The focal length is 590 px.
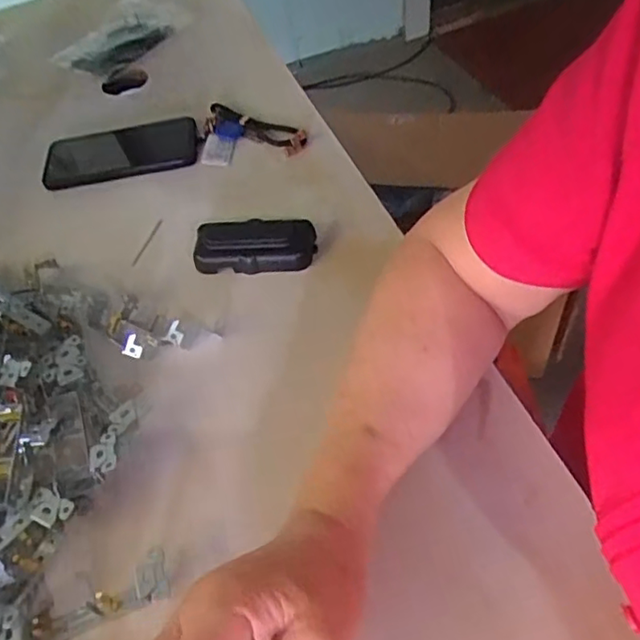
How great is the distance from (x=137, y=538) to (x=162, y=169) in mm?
390

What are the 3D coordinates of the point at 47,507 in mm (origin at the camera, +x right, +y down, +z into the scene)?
(-176, 121, 383)

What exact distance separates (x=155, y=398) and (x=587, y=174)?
0.329m

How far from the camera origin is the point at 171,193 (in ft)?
2.008

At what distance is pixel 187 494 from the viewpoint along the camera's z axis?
1.326ft

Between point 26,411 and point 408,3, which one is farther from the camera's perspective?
point 408,3

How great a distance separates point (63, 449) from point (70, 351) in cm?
7.8

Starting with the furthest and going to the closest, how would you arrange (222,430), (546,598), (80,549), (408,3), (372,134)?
(408,3), (372,134), (222,430), (80,549), (546,598)

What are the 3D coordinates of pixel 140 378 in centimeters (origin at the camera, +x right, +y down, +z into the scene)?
(-14.1, 4.6, 46.5)

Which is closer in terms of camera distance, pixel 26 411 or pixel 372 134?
pixel 26 411

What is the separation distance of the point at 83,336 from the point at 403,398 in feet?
0.917

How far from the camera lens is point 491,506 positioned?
383 mm

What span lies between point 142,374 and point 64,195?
0.882 ft

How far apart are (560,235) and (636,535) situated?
14.8 centimetres

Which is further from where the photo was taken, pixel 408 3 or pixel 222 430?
pixel 408 3

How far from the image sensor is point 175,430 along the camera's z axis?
433 mm

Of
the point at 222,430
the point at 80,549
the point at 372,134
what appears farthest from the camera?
the point at 372,134

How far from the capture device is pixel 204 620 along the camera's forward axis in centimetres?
25.8

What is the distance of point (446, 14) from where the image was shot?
226.7 centimetres

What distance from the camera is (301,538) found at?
0.995 ft

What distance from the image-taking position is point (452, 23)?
2299mm

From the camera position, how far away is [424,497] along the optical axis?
0.394m

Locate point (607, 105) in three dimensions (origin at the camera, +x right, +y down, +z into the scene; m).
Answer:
(0.129, -0.096, 0.266)
